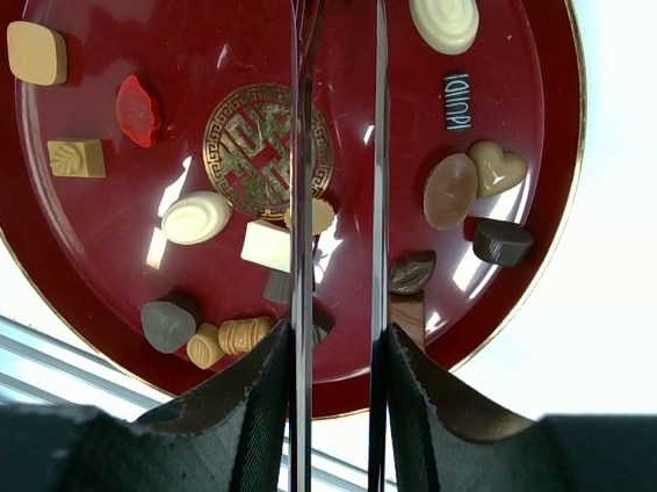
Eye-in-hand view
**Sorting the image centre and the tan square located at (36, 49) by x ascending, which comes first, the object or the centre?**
the object

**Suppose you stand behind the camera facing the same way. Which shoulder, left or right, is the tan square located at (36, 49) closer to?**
left

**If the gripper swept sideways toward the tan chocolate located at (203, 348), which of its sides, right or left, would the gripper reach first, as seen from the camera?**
right

